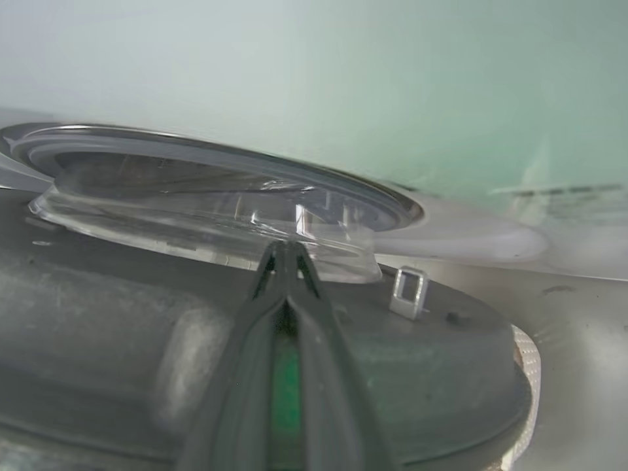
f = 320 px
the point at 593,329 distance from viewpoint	478 mm
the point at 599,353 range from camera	469 mm
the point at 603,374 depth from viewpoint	462 mm
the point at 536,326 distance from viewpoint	528 mm
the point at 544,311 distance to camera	524 mm
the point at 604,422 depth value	451 mm
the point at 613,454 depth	437 mm
